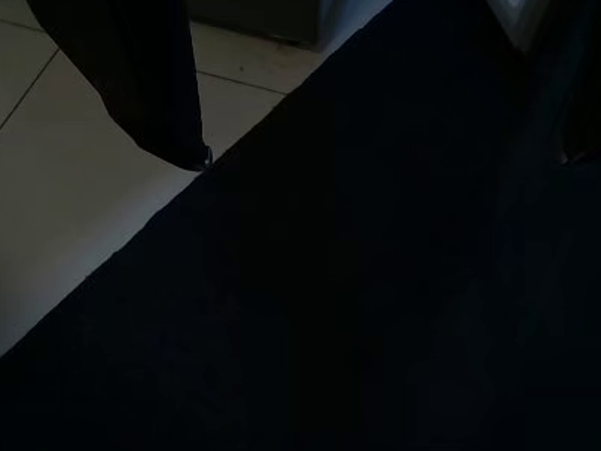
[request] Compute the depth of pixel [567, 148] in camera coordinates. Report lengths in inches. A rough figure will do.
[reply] 4 in.
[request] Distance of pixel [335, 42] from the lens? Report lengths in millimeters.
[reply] 855 mm.
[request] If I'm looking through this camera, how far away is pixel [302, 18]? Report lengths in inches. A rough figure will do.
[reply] 32 in.
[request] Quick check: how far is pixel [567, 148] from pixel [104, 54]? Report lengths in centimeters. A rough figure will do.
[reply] 8 cm.
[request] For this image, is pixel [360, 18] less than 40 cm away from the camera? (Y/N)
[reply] N.
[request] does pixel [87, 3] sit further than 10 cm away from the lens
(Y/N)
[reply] N.
